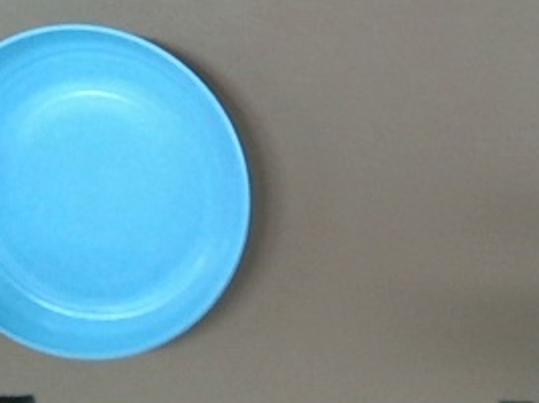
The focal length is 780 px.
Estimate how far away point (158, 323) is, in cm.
47.3
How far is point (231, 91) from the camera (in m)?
0.466
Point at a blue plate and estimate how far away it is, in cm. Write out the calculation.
Position in the image: (85, 174)
Edge pixels: (83, 27), (83, 357)
Apparent span = 357 − 27 = 330 px
Actual span ≈ 20.0 cm
Distance = focal length × actual span ÷ apparent span = 780 × 20.0 ÷ 330 = 47.3 cm
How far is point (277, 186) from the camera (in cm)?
47.1
